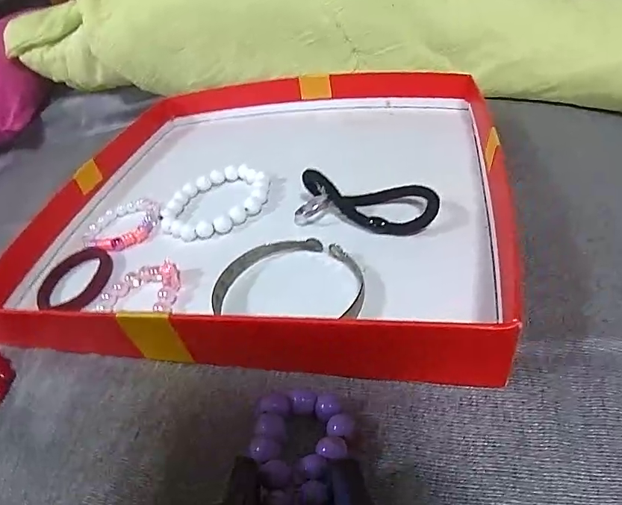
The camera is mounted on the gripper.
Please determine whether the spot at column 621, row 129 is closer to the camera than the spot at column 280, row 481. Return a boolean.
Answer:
false
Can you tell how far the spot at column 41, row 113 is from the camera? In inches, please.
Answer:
22 inches
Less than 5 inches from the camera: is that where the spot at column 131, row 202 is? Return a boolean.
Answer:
false
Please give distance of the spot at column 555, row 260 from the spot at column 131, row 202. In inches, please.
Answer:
10 inches
